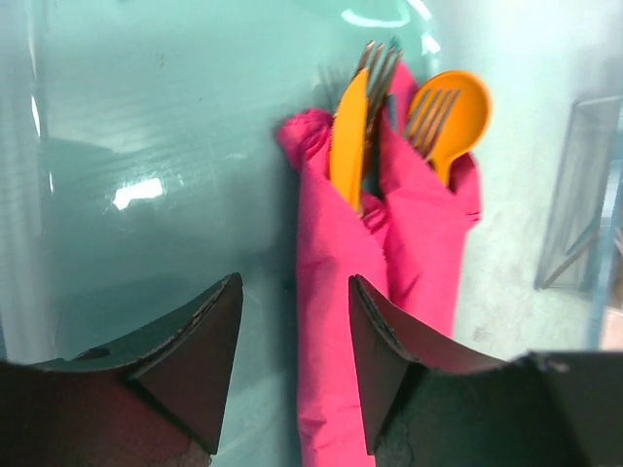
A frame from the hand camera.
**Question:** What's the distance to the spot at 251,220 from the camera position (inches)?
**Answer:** Its depth is about 6.8 inches.

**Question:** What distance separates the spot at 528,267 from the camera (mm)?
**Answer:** The depth is 301 millimeters.

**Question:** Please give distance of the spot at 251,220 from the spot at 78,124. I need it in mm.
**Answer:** I'd say 75 millimeters.

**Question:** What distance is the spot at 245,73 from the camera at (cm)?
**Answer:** The camera is 15.8 centimeters from the spot at 245,73.

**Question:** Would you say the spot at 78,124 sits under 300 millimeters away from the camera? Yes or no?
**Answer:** Yes

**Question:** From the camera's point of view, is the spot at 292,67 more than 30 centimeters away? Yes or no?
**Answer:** No

